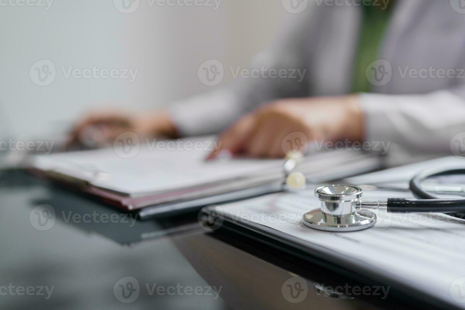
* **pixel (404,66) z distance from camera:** 70.1 cm
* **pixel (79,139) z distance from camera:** 71.3 cm
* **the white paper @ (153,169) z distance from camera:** 48.4 cm
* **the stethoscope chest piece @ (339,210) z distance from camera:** 32.2 cm
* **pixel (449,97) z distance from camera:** 57.6 cm
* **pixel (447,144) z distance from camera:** 55.3 cm
